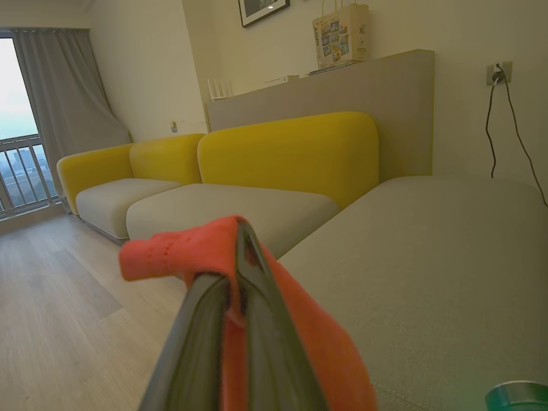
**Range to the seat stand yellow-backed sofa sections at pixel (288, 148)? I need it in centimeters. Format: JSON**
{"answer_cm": 138.0}

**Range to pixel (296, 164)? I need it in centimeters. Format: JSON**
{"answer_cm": 137.3}

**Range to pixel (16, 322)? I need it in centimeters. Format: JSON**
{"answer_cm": 117.2}

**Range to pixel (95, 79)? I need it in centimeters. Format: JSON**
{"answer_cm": 305.5}

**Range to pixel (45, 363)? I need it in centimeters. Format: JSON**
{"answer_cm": 93.1}

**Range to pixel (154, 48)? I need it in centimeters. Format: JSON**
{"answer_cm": 233.3}

